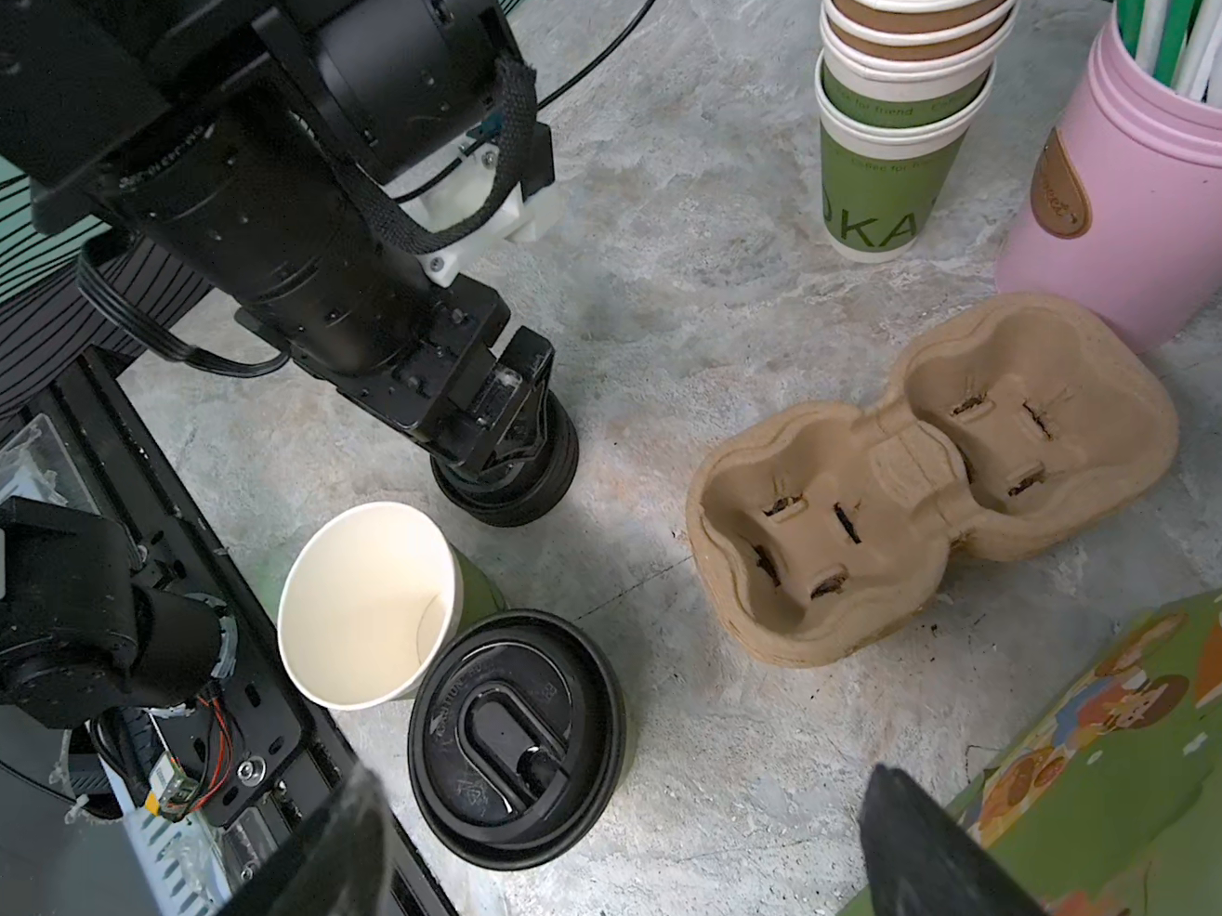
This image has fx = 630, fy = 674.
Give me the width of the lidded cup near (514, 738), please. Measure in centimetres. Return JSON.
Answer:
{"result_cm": 8.2}
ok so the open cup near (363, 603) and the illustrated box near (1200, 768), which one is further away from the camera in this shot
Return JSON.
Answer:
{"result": "open cup"}
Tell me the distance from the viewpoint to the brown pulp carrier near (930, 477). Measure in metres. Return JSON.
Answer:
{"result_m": 0.281}
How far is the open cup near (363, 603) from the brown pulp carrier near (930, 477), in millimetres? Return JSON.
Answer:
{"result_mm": 288}
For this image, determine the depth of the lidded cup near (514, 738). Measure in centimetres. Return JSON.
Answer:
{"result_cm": 23.5}
